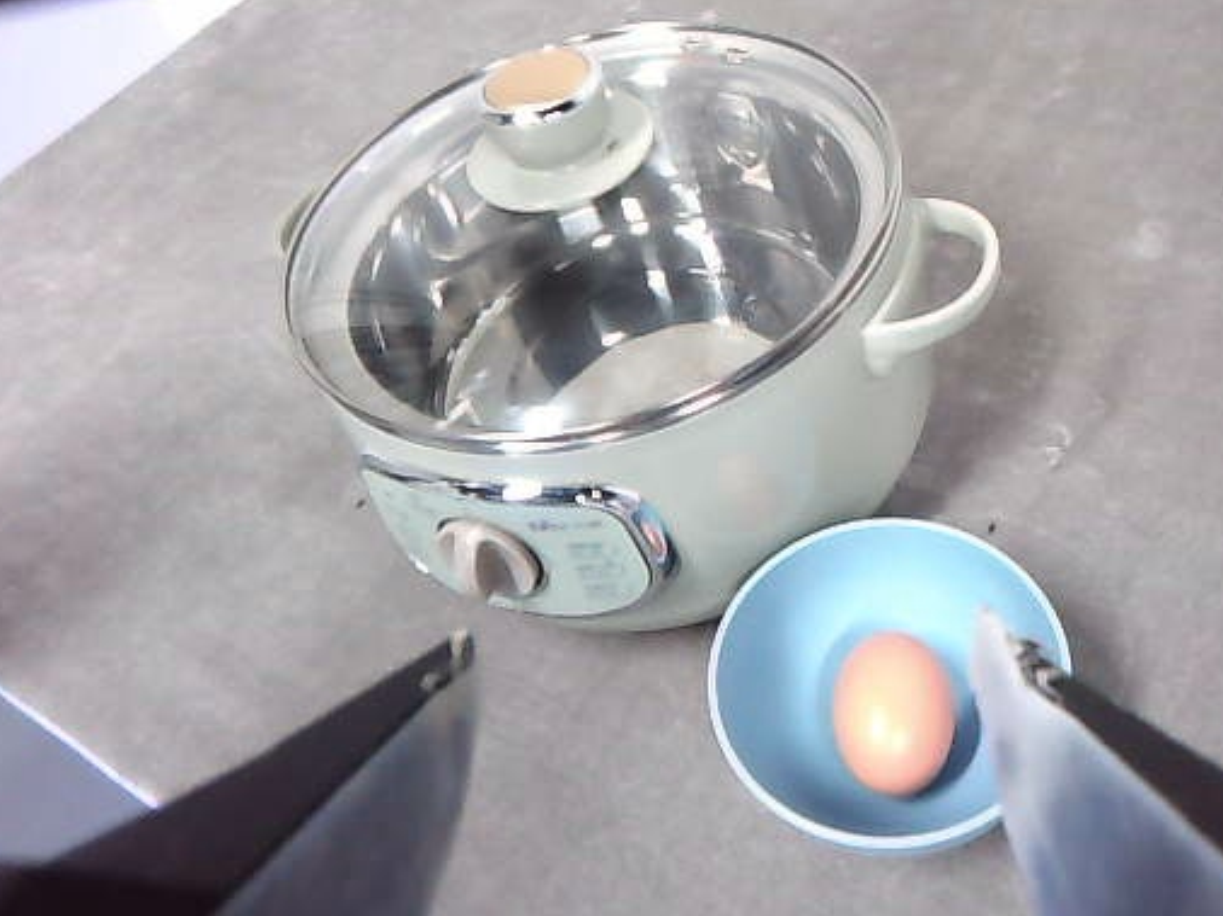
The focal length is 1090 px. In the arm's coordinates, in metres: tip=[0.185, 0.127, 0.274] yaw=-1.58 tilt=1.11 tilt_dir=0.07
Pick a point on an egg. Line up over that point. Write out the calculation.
Egg: at (890, 714)
Spot straight below the gripper: below the image
Gap right in the image ≈ 0.020 m
Gap up in the image ≈ 0.110 m
Image right, in the arm's axes = (cos(yaw), sin(yaw)) = (cos(-1.58), sin(-1.58)) = (-0.009, -1.000)
Image up, in the arm's axes = (-sin(yaw), cos(yaw)) = (1.000, -0.009)
Move = gap right × image right + gap up × image up = 0.020 × (-0.009, -1.000) + 0.110 × (1.000, -0.009) = (0.110, -0.021) m
Target = tip + move = (0.185, 0.127) + (0.110, -0.021) = (0.295, 0.106) m
Length of the move = √(0.110² + (-0.021)²) = 0.112 m
Lined up before the move (within 0.02 m)? 0.112 ≥ 0.02, so no
